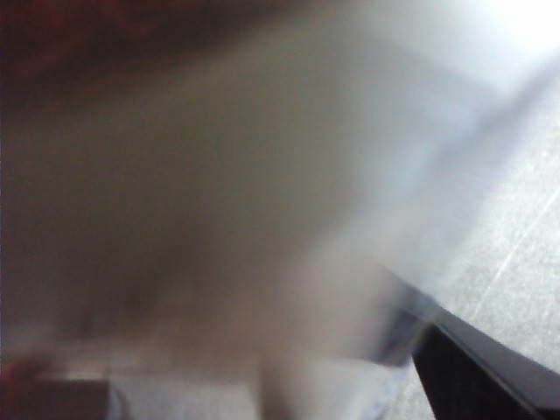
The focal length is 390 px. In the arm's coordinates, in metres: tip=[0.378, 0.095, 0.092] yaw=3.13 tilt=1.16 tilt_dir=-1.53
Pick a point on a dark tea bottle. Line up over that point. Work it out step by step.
Dark tea bottle: pixel (176, 175)
Spot straight below the gripper: (307, 385)
Error right in the picture ~ -0.058 m
Error up in the picture ~ 0.085 m
Picture right, in the arm's axes = (cos(yaw), sin(yaw)) = (cos(3.13), sin(3.13)) = (-1.000, 0.012)
Picture up, in the arm's axes = (-sin(yaw), cos(yaw)) = (-0.012, -1.000)
Move = error right * picture right + error up * picture up = -0.058 * (-1.000, 0.012) + 0.085 * (-0.012, -1.000) = (0.057, -0.086) m
Goal = tip + move = (0.378, 0.095) + (0.057, -0.086) = (0.435, 0.009) m
Distance to move = sqrt(0.057**2 + (-0.086)**2) = 0.103 m
Already lined up (within 0.02 m)? 0.103 >= 0.02, so no
